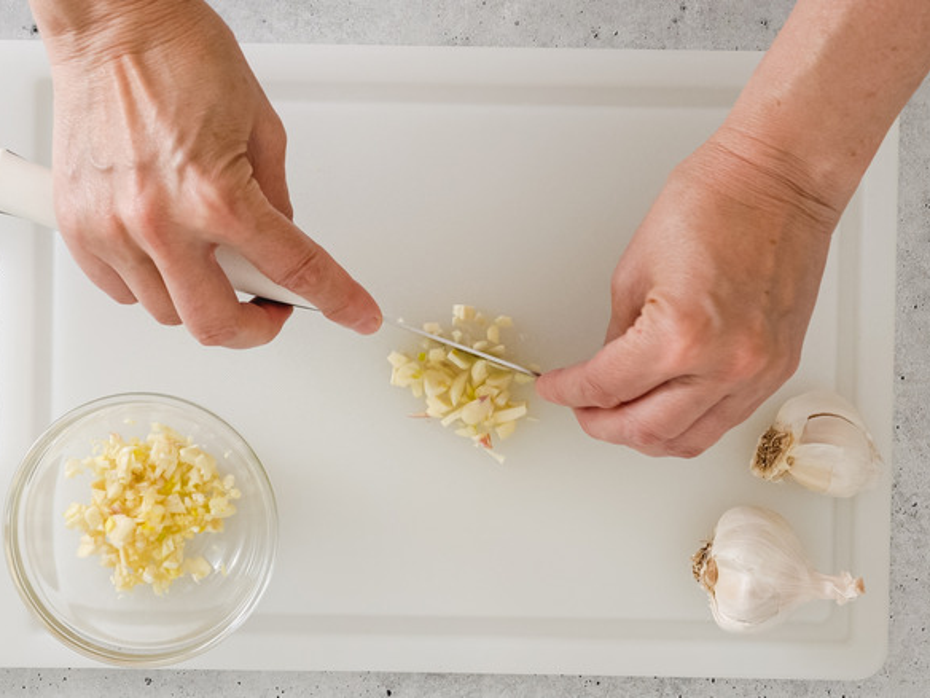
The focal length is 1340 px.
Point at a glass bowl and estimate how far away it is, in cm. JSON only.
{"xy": [93, 585], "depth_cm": 56.8}
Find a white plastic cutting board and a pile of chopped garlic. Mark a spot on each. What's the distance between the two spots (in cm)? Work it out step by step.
White plastic cutting board: pixel (327, 392), depth ≈ 57.1 cm
Pile of chopped garlic: pixel (150, 507), depth ≈ 53.2 cm
Offset in the image plane ≈ 8.0 cm
Depth offset = 57.1 - 53.2 = 3.9 cm
Distance = √(offset in the image plane² + depth offset²) = √(8.0² + 3.9²) = 8.9 cm
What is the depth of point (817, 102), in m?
0.48
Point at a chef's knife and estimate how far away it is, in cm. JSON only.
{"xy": [40, 206], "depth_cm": 48.4}
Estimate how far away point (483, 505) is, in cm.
57.4
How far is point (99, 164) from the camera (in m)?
0.47
